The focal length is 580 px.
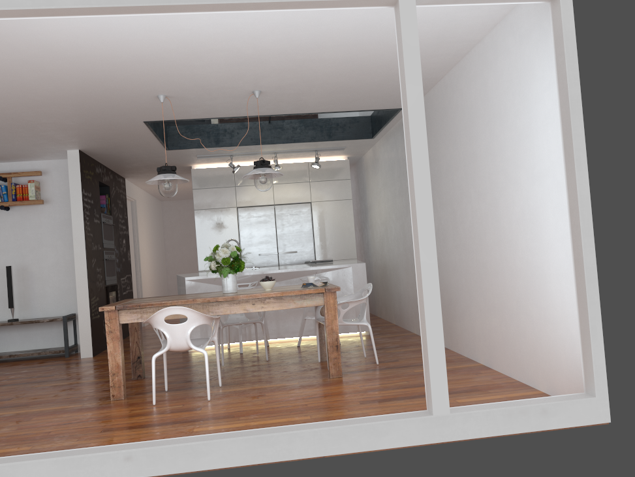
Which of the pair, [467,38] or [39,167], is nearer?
[467,38]

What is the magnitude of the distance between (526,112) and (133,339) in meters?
3.84

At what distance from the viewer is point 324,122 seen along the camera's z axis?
25.1 feet

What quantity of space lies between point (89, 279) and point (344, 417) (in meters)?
4.59

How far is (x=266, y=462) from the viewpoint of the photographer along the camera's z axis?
2852 mm

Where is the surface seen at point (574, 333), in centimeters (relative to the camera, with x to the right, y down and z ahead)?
(148, 55, 333)

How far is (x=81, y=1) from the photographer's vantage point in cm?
285

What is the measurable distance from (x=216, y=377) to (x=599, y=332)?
323cm

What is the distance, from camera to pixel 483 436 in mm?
2972

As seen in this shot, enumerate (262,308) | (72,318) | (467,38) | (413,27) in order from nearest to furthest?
(413,27) < (467,38) < (262,308) < (72,318)

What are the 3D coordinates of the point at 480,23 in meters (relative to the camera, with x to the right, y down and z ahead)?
(1.12, -1.48, 3.99)

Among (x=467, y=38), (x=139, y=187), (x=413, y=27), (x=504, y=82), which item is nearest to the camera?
(x=413, y=27)

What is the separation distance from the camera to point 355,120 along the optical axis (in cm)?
770

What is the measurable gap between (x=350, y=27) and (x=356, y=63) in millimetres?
751

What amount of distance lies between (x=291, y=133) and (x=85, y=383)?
3973mm

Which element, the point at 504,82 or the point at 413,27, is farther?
the point at 504,82

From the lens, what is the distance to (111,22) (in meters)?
3.52

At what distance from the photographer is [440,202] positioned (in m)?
5.52

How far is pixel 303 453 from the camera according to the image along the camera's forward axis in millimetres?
2873

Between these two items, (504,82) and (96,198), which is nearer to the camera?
(504,82)

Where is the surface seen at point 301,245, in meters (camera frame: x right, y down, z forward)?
(-0.24, 0.10, 8.80)

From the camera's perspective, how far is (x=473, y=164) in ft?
15.3

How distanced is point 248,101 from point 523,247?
293 cm
